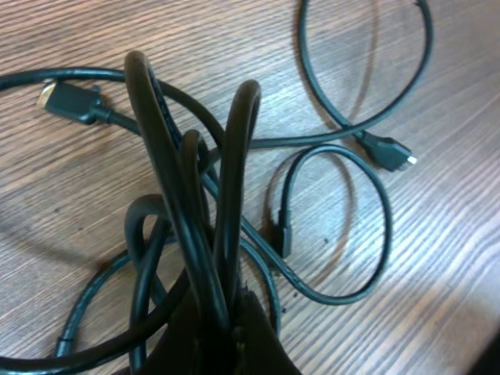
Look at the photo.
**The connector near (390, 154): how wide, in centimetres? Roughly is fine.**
2 cm.

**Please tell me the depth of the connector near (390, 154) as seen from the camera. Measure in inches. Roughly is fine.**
10 in.

